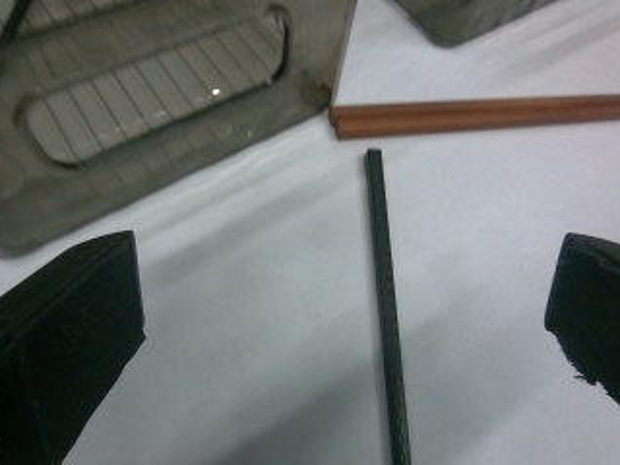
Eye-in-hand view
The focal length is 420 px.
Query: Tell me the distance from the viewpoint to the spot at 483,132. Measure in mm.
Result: 197 millimetres.
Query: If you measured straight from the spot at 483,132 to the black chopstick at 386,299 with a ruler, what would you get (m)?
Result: 0.099 metres.
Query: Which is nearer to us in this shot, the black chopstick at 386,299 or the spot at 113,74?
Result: The spot at 113,74.
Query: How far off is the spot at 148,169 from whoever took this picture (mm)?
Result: 151 millimetres.
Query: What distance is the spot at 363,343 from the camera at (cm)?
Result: 14.7 centimetres.
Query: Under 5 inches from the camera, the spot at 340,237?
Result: No.
